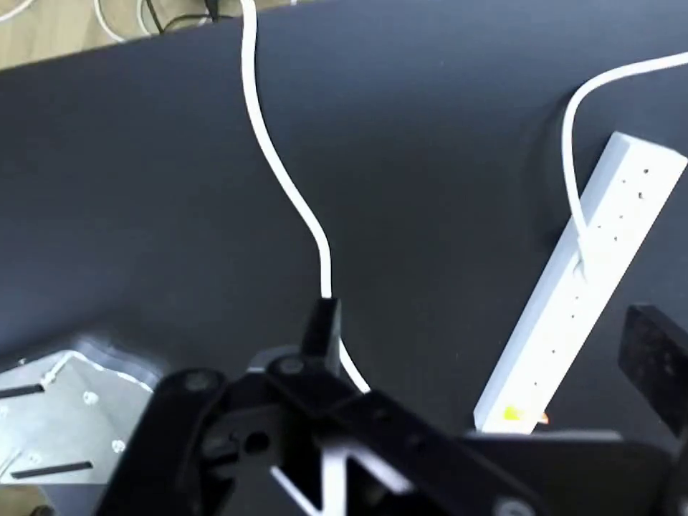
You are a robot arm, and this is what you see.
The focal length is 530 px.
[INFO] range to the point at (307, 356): 12.2 centimetres
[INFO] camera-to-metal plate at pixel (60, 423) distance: 57.7 centimetres
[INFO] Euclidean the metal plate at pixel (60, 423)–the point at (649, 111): 64.1 centimetres
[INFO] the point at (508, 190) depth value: 44.7 centimetres
